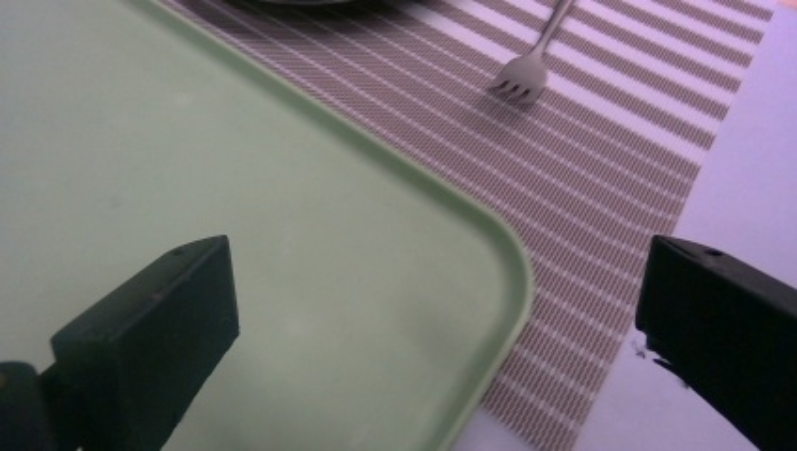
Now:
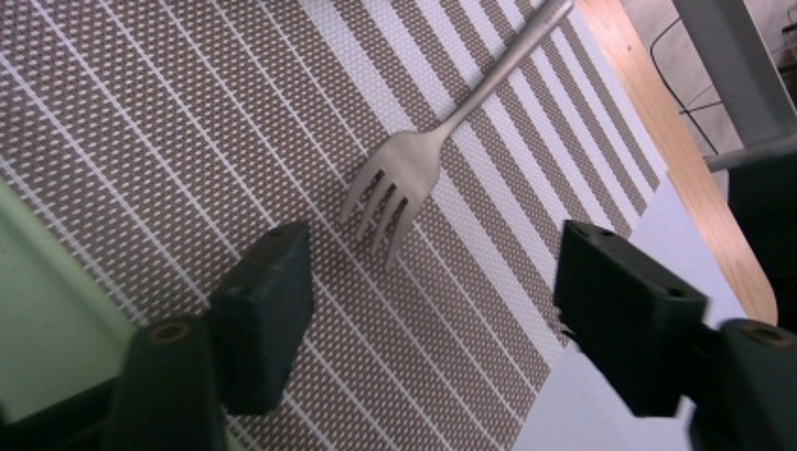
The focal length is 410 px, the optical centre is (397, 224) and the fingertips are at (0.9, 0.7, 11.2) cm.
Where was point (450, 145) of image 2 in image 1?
[548, 56]
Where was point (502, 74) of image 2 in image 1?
[568, 4]
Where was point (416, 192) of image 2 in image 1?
[534, 84]
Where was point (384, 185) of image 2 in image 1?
[510, 85]
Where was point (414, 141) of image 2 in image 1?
[522, 61]
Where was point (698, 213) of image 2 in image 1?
out of view
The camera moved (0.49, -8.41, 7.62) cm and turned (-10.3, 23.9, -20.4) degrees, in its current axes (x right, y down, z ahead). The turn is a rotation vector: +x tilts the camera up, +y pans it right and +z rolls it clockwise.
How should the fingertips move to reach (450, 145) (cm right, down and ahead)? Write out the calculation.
Match in image 1: (548, 56)
Lens distortion: small
Corrected for the turn = (548, 56) rotated by (10.3, -23.9, 20.4) degrees = (439, 18)
Parallax in y = 18 - 145 = -127 px
Pixels from centre = 18 - 224 = -206 px
Depth = (focal length * move down - pixels from centre * move ahead) / parallax = (410 * (-8.41) - (-206) * 7.62) / (-127) = (-3448.1 - (-1569.72)) / (-127) = -1878.38 / (-127) = 14.8 cm
Right of the camera = (x - centre x) * depth / focal length = (450 - 397) * 14.8 / 410 = 1.9 cm
Down from the camera = (y - centre y) * depth / focal length = (145 - 224) * 14.8 / 410 = -2.9 cm
Offset = (right, down, depth) - fingertips = (1.9, -2.9, 14.8) - (0.9, 0.7, 11.2) = (1.0, -3.6, 3.6) cm
Would closing now pinch that exact spot? no
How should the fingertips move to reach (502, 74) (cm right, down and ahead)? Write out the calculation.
Match in image 1: (568, 4)
Lens distortion: small
Corrected for the turn = (568, 4) rotated by (10.3, -23.9, 20.4) degrees = (474, -21)
Parallax in y = -21 - 74 = -95 px
Pixels from centre = -21 - 224 = -245 px
Depth = (focal length * move down - pixels from centre * move ahead) / parallax = (410 * (-8.41) - (-245) * 7.62) / (-95) = (-3448.1 - (-1866.9)) / (-95) = -1581.2 / (-95) = 16.6 cm
Right of the camera = (x - centre x) * depth / focal length = (502 - 397) * 16.6 / 410 = 4.3 cm
Down from the camera = (y - centre y) * depth / focal length = (74 - 224) * 16.6 / 410 = -6.1 cm
Offset = (right, down, depth) - fingertips = (4.3, -6.1, 16.6) - (0.9, 0.7, 11.2) = (3.4, -6.8, 5.4) cm
Would closing now pinch that exact spot? no
